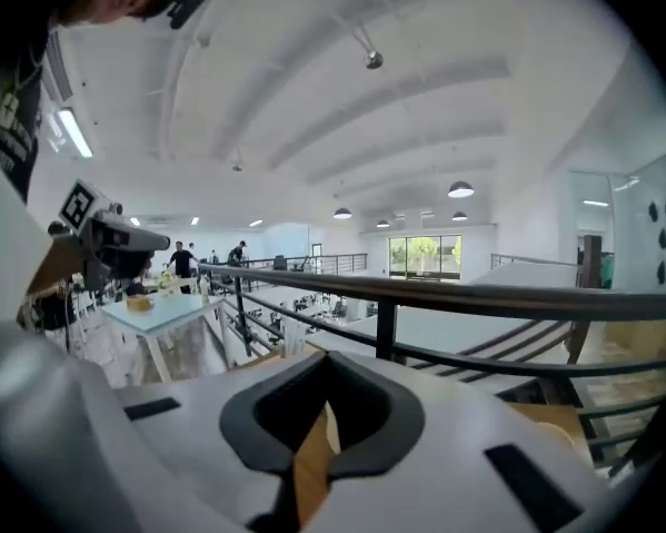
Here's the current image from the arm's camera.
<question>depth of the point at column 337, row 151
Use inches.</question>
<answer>About 146.1 inches from the camera.</answer>
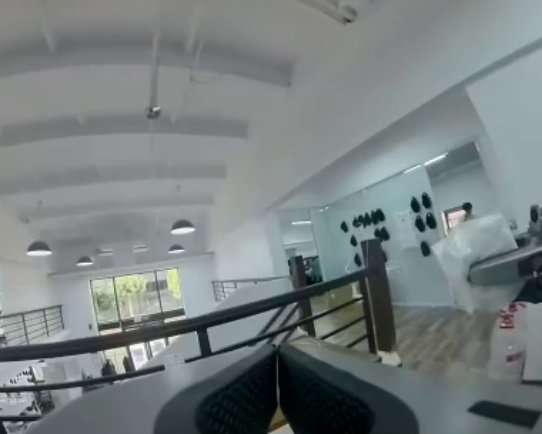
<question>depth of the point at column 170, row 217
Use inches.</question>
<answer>About 252.7 inches from the camera.</answer>
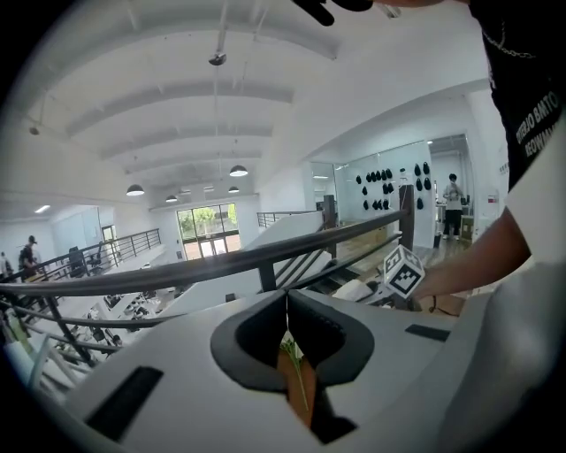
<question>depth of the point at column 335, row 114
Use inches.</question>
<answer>About 66.7 inches from the camera.</answer>
